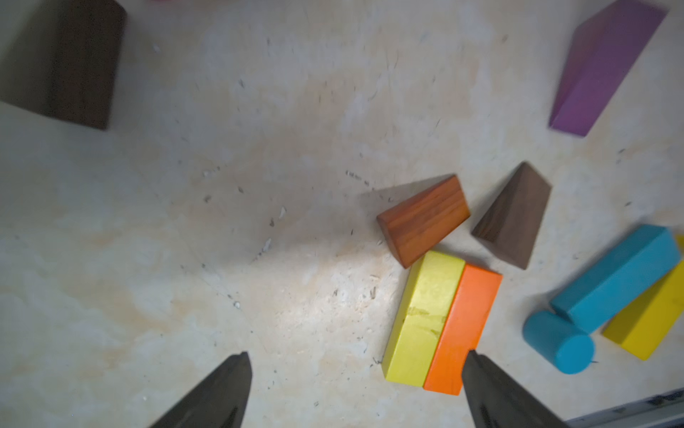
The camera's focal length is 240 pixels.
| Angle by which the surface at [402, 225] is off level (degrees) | 16 deg |
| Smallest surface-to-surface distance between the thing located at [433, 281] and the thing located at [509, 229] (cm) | 1.6cm |
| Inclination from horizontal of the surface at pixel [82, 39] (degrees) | 82 deg |
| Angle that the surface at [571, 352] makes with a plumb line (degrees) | 89 deg |
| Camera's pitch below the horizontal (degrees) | 81 deg |
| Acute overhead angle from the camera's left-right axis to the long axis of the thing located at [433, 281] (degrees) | 73 deg |
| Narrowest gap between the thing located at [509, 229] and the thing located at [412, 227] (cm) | 1.2cm |
